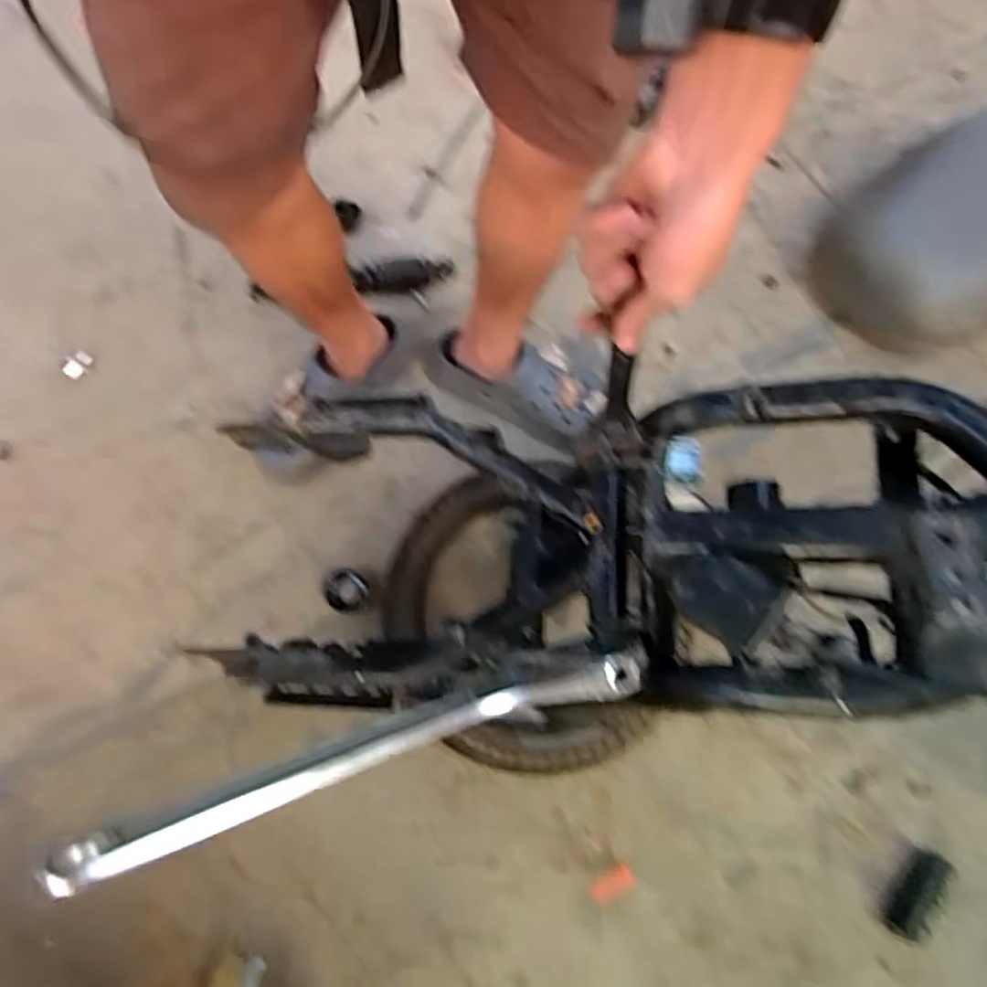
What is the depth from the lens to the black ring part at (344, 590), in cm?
87.9
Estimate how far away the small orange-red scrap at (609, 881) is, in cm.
80.3
